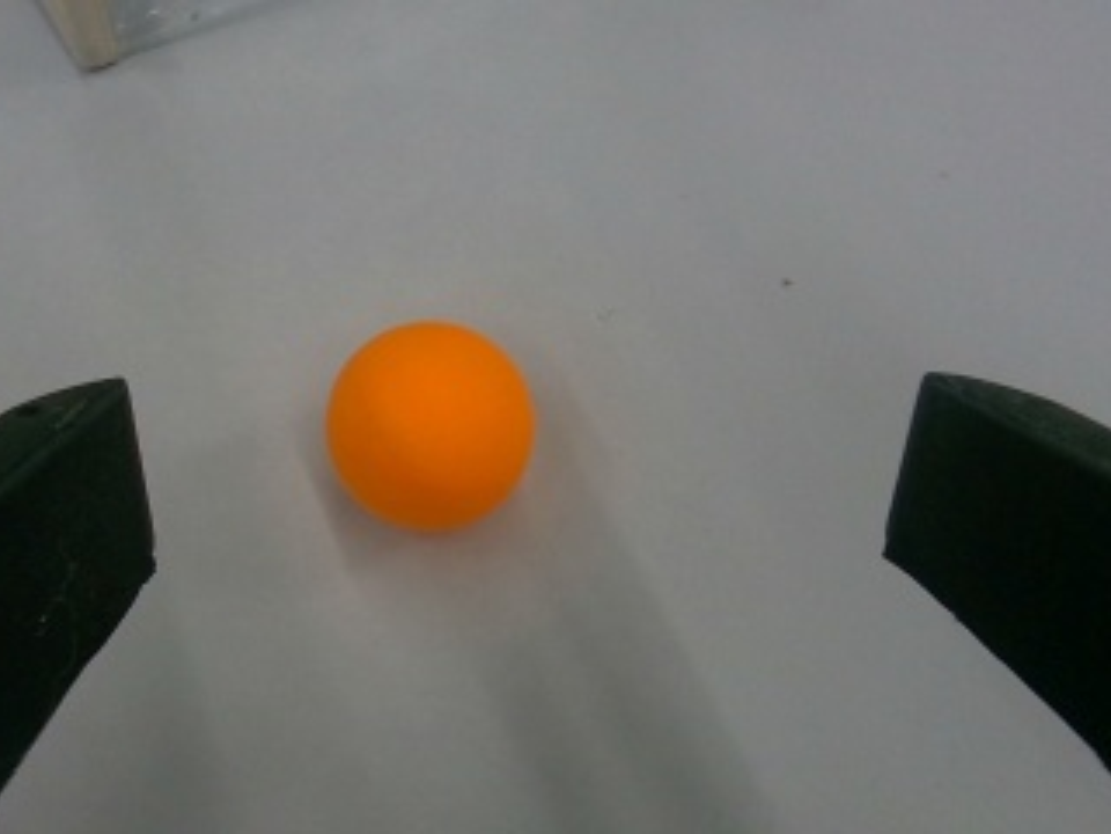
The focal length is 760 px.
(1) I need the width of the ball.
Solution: 3.9 centimetres.
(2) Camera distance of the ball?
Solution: 13.5 centimetres.
